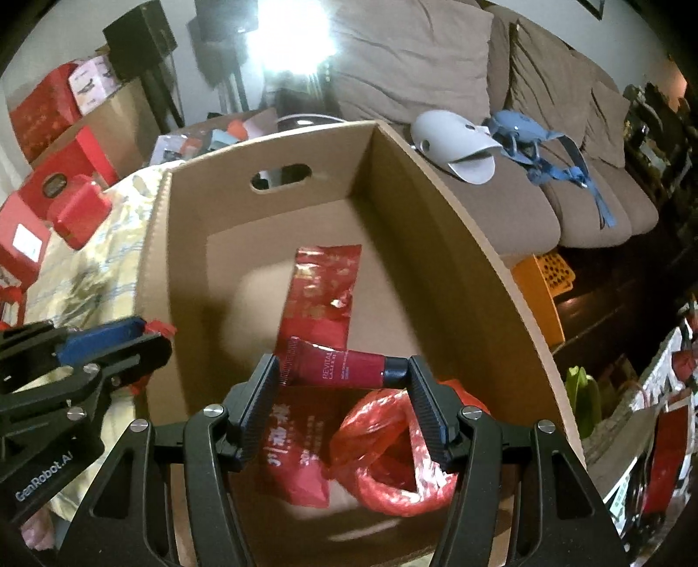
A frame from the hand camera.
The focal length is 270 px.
**Question:** Looking at this photo, what's the depth of point (162, 108) in millimetres? Roughly is fine. Leave out the unit.
**Answer:** 661

**Question:** What is the distance between point (215, 84) and point (372, 356), measured point to point in millimetres? Roughly is fine. Leave out the unit.
**Answer:** 1111

**Question:** nearer the camera? point (367, 513) or point (215, 84)
**Answer:** point (367, 513)

